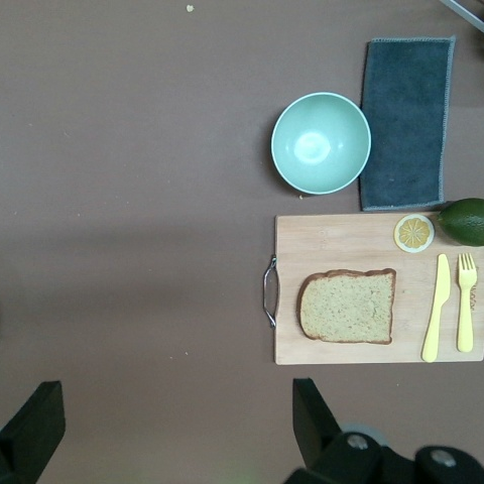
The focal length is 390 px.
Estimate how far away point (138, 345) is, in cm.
62.9
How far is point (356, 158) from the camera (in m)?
0.534
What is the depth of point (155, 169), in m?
0.582
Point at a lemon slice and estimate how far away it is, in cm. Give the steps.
Location: (414, 229)
Edges: (394, 233), (434, 233)
Size in the image = 434 - 394 = 40 px
Actual size ≈ 5.9 cm
Depth = focal length × actual size / size in the image = 390 × 5.9 / 40 = 57.5 cm
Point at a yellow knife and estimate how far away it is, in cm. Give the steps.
Location: (443, 279)
Edges: (429, 361), (446, 258)
Size in the image = √((446 - 429)² + (361 - 258)²) = 104 px
Actual size ≈ 16.4 cm
Depth = focal length × actual size / size in the image = 390 × 16.4 / 104 = 61.5 cm
